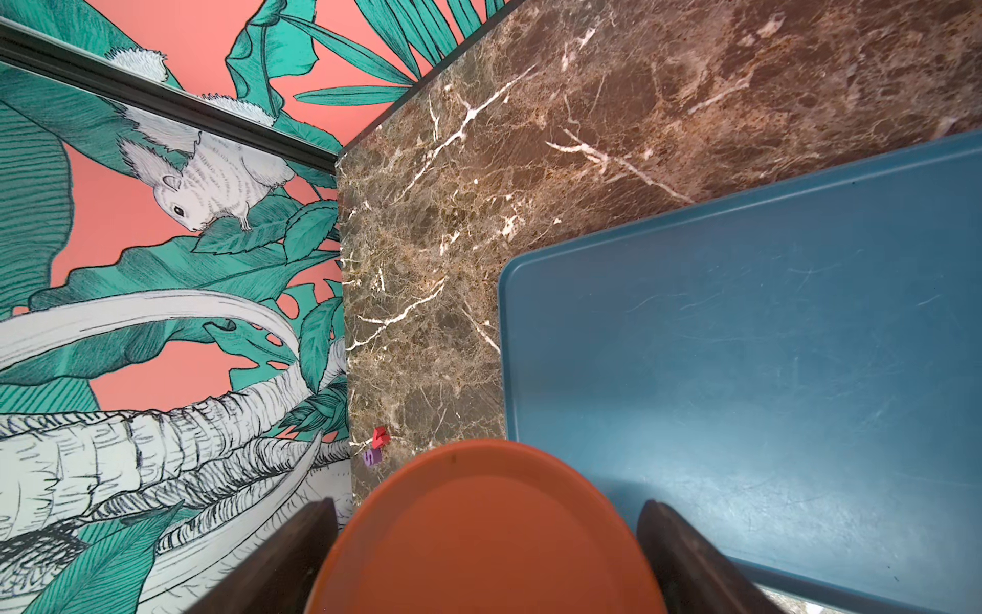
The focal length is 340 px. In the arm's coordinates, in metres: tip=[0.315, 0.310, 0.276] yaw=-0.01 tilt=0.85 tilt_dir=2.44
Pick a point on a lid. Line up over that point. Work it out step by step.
Lid: pixel (489, 536)
Going straight down, the gripper lands at: (488, 511)
Error right in the picture ≈ 0.013 m
Error up in the picture ≈ 0.004 m
Picture right, in the arm's axes = (cos(yaw), sin(yaw)) = (cos(-0.01), sin(-0.01)) = (1.000, -0.010)
Picture up, in the arm's axes = (-sin(yaw), cos(yaw)) = (0.010, 1.000)
Move = error right * picture right + error up * picture up = 0.013 * (1.000, -0.010) + 0.004 * (0.010, 1.000) = (0.013, 0.004) m
New position = tip + move = (0.315, 0.310) + (0.013, 0.004) = (0.328, 0.314) m
Distance to move = sqrt(0.013^2 + 0.004^2) = 0.014 m
Lined up before the move (within 0.02 m)? 0.014 < 0.02, so yes
